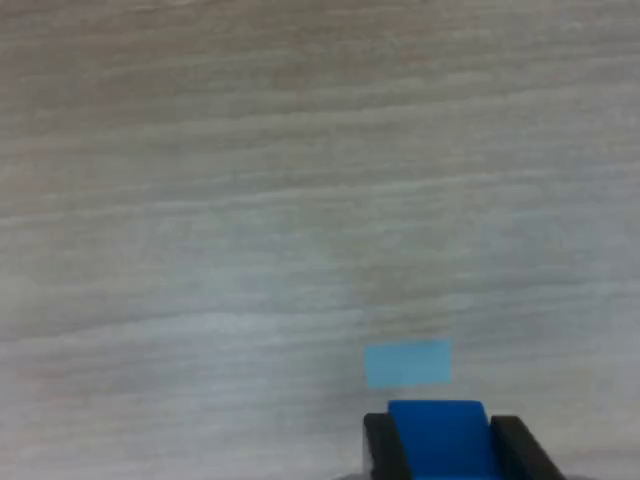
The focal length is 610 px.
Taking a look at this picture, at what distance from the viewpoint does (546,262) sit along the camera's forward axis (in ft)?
0.577

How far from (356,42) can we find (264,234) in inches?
2.24

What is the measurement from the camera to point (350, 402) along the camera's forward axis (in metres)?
0.203

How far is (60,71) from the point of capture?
0.144 meters

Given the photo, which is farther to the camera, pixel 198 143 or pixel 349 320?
pixel 349 320

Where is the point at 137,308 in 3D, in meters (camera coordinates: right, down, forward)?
(-0.054, 0.020, 0.181)

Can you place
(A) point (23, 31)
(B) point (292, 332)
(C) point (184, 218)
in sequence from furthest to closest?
(B) point (292, 332) > (C) point (184, 218) > (A) point (23, 31)

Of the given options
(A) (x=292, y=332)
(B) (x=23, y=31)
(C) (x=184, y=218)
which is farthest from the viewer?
(A) (x=292, y=332)

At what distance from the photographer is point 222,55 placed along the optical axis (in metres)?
0.143

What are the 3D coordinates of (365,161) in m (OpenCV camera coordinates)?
(0.012, -0.021, 0.158)

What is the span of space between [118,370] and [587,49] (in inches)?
6.29

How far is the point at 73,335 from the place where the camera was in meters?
0.186

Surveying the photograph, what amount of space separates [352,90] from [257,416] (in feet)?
0.376

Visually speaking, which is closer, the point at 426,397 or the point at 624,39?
the point at 624,39

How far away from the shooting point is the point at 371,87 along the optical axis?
5.82 inches

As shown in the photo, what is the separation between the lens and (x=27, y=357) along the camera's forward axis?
0.622 ft

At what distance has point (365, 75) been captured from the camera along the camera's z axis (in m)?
0.146

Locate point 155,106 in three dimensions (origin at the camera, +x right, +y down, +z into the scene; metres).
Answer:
(-0.040, -0.033, 0.149)

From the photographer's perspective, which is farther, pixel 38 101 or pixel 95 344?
pixel 95 344

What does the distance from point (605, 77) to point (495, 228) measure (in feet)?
0.151

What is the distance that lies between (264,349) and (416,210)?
6.5 cm

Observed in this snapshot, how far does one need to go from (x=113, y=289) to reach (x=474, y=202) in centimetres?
10.5

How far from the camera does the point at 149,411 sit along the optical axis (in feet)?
0.666
